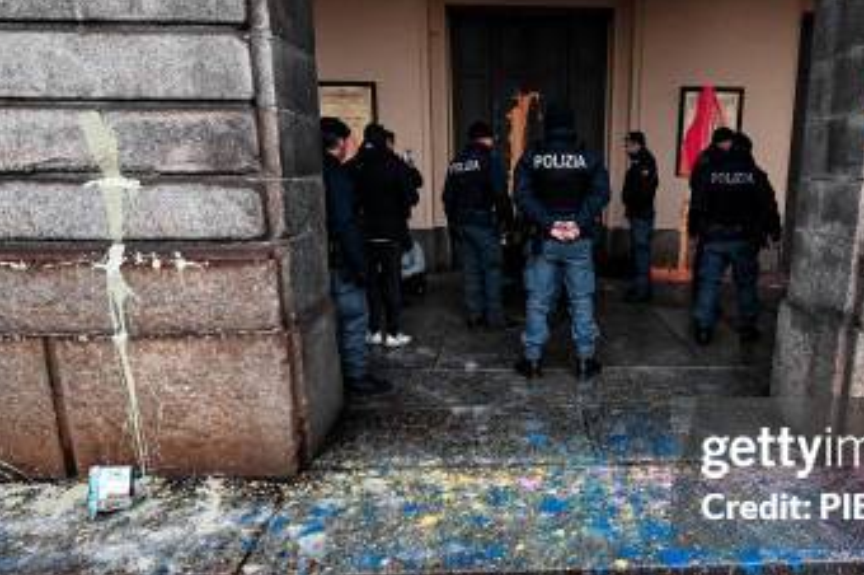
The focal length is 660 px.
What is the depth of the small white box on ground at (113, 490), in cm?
339.8
